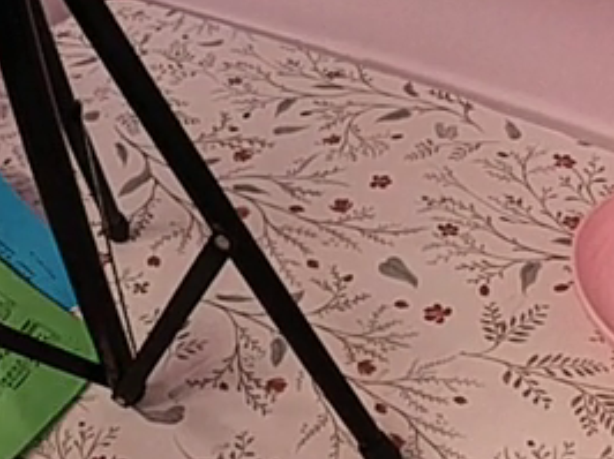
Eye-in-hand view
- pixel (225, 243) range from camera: 32 centimetres
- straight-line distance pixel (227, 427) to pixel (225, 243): 15 centimetres
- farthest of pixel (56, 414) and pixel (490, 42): pixel (490, 42)
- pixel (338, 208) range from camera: 57 centimetres
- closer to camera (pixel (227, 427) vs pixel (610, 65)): pixel (227, 427)
